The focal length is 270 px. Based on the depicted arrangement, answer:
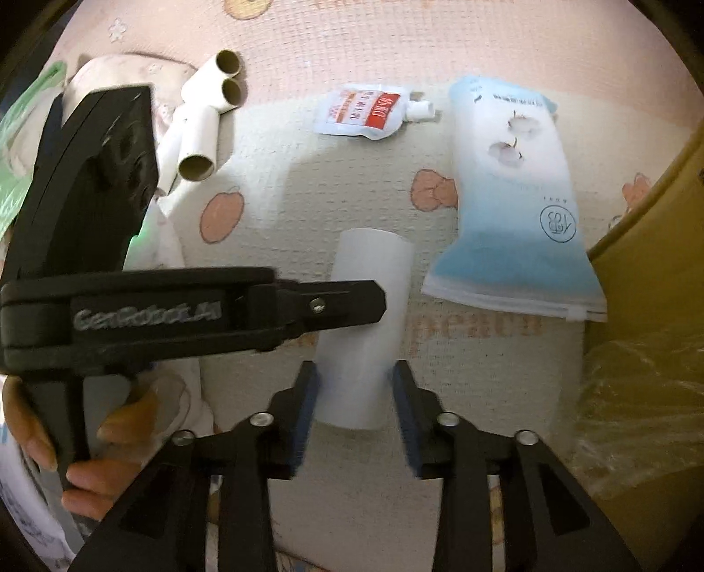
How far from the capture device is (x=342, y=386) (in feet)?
0.37

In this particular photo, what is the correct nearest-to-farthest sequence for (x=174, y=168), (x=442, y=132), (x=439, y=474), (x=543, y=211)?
(x=439, y=474) < (x=543, y=211) < (x=442, y=132) < (x=174, y=168)

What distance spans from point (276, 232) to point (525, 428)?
210 millimetres

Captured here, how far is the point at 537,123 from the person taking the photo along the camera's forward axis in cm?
11.4

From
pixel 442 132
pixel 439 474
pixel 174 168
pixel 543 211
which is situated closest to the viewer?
pixel 439 474

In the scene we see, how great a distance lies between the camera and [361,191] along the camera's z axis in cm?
17.8

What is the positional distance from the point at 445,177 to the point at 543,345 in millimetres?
124

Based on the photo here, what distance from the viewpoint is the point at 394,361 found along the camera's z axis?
0.12 m

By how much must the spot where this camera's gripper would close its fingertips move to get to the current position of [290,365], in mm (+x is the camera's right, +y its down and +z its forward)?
(-40, 10, 40)

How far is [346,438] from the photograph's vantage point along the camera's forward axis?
0.15 meters

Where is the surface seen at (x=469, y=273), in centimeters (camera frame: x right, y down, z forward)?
(6.0, -1.1, 12.7)

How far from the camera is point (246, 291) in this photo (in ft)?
0.24

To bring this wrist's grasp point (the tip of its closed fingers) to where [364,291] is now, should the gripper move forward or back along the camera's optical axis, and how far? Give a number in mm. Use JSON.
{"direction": "back", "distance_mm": 25}

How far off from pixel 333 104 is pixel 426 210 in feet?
0.45

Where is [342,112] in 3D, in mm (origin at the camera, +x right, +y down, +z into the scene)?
(-7, -153, 191)

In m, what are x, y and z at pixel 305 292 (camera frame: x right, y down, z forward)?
(-0.015, -0.001, 0.086)

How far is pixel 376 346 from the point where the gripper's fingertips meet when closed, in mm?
22

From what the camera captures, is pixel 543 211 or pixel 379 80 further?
pixel 379 80

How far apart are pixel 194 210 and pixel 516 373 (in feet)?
0.98

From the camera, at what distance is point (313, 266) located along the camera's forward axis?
17.6cm

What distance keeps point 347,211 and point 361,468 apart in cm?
16.6

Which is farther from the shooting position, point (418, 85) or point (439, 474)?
point (418, 85)

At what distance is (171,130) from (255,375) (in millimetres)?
309

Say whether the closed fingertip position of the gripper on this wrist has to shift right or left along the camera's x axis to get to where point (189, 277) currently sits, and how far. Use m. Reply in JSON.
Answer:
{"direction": "left", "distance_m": 0.043}

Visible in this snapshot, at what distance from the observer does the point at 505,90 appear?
125mm

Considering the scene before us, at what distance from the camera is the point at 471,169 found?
0.414 feet

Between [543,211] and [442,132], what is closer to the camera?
[543,211]
